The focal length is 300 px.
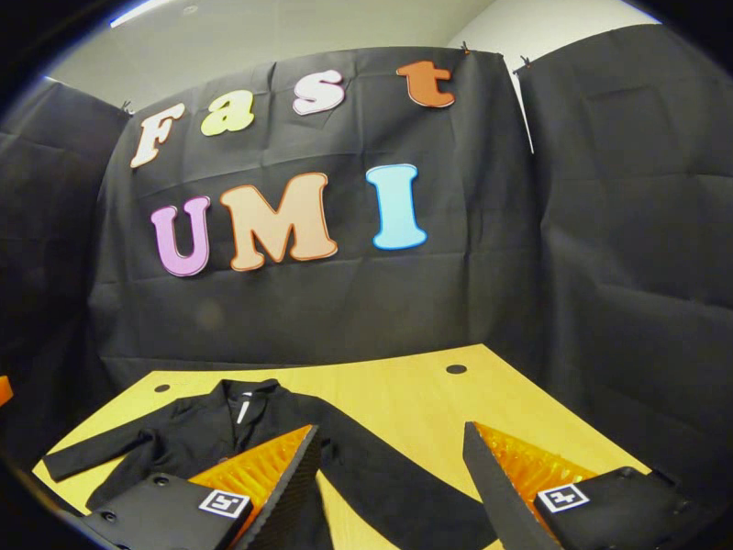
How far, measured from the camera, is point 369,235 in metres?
0.972

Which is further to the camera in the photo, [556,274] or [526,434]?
[556,274]

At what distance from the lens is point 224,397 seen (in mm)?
634

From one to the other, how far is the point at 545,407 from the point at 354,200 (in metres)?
0.853

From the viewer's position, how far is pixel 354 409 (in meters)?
0.586

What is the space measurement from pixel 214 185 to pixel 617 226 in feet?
4.494

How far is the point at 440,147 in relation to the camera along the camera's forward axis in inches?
37.15

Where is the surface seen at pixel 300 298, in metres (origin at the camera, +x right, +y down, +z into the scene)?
(-0.220, 0.085, 0.990)

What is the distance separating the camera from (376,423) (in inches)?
20.57

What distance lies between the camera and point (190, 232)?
987 mm

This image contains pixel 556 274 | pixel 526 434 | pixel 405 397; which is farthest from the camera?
pixel 556 274

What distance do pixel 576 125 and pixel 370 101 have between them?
2.410ft

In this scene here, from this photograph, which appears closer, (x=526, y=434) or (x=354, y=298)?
(x=526, y=434)

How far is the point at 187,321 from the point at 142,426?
0.585 metres

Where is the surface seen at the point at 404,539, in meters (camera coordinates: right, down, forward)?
(0.040, 0.357, 0.224)

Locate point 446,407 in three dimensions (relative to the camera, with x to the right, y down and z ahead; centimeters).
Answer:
(16.5, 30.4, 55.0)

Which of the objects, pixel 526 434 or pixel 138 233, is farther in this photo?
pixel 138 233

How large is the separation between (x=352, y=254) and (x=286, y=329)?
36.3cm

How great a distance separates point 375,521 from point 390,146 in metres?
1.109

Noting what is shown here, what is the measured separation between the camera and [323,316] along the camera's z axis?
3.249 ft

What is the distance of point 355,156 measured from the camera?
0.960 meters

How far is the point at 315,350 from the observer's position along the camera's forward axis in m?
0.996

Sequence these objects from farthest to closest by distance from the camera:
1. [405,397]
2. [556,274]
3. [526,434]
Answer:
[556,274] > [405,397] > [526,434]
